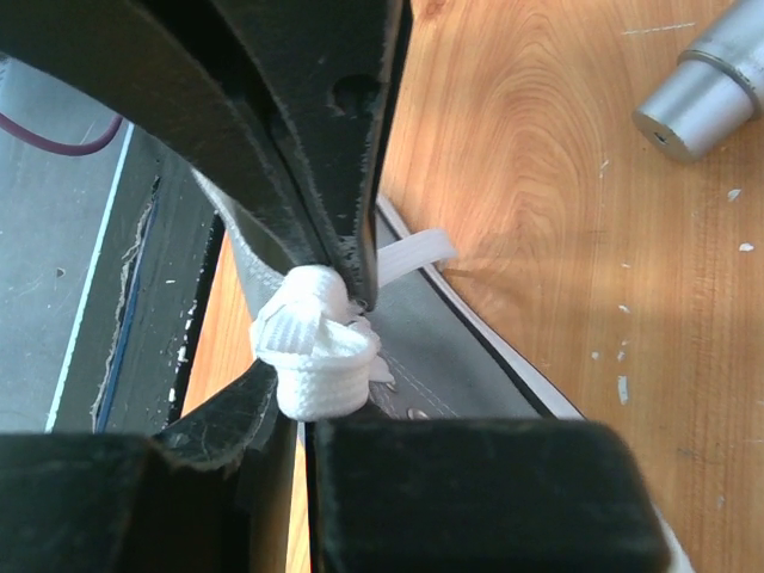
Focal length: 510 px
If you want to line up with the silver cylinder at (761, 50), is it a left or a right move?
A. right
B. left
A
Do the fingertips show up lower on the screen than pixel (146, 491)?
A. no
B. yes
A
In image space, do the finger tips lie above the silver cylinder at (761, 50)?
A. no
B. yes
A
